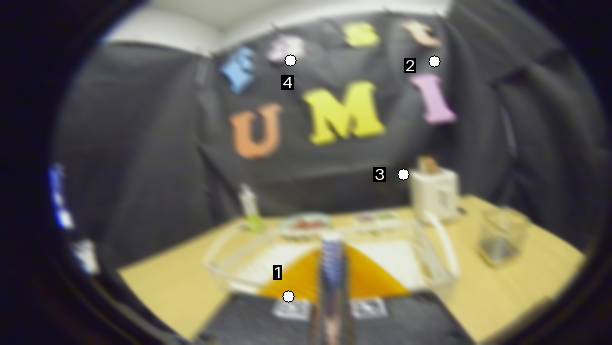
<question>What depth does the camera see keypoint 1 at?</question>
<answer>around 77 mm</answer>
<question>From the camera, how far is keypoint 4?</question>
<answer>around 893 mm</answer>
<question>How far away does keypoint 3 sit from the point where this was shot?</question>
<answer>around 784 mm</answer>
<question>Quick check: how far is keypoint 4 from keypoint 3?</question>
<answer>around 929 mm</answer>
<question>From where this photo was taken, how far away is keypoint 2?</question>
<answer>around 672 mm</answer>
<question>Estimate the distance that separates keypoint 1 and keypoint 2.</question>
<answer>around 1206 mm</answer>
